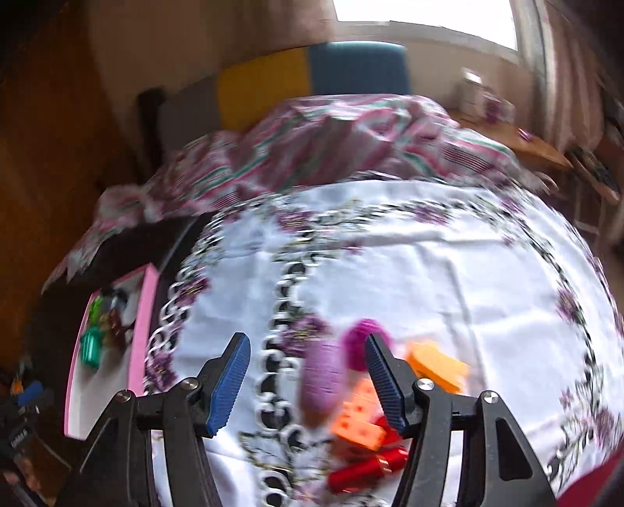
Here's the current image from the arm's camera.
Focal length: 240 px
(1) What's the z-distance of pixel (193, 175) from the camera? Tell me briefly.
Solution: The depth is 645 millimetres.
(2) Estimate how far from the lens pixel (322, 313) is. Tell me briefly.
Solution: Maybe 280 millimetres.
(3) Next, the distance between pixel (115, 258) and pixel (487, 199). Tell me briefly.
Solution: Around 870 millimetres, point to point.
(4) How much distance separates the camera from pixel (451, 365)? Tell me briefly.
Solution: Maybe 184 millimetres.
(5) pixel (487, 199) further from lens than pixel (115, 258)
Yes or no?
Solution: no
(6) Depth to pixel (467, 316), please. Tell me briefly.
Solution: 233 millimetres from the camera.
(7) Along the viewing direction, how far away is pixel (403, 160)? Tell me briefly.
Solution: 430 millimetres or so.
